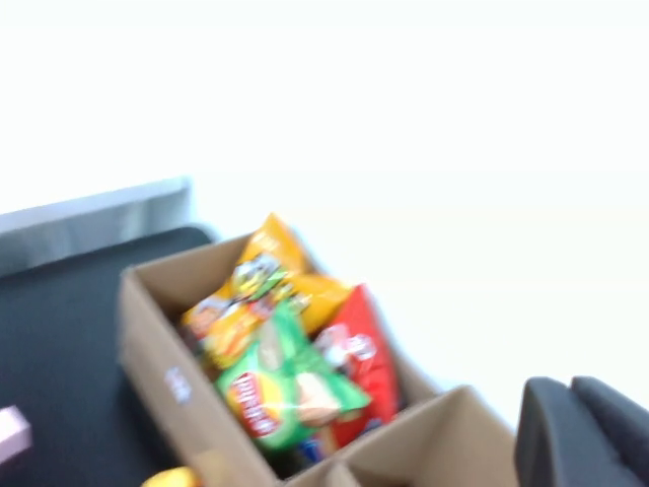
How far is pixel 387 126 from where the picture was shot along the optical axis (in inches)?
25.08

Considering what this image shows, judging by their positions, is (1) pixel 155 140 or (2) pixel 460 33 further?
(1) pixel 155 140

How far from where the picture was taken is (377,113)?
64.4cm

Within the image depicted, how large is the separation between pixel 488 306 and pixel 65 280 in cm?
56.7

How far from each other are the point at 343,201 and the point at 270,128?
0.522 ft

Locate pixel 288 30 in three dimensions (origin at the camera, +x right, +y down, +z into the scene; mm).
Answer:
(-39, -263, 718)

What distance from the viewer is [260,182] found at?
86.9 cm

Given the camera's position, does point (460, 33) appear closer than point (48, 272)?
Yes

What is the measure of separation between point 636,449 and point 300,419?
20.92 inches

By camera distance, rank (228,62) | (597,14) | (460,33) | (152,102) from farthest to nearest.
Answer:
(152,102)
(228,62)
(460,33)
(597,14)

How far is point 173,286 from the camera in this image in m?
0.763

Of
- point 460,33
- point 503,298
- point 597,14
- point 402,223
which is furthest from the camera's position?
point 402,223

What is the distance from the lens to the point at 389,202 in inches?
26.33

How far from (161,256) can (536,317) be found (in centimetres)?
56.6

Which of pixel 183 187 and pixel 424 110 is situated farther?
pixel 183 187

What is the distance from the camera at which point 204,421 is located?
24.80 inches

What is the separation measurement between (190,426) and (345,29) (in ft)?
1.478

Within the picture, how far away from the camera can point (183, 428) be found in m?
0.678

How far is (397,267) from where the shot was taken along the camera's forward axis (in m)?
0.691

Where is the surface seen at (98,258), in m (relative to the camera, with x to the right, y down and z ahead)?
(-0.321, 0.002, 0.889)

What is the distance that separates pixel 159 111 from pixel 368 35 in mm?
513

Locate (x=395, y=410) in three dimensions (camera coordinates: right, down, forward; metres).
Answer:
(0.075, 0.157, 0.630)

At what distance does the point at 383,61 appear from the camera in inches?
24.16
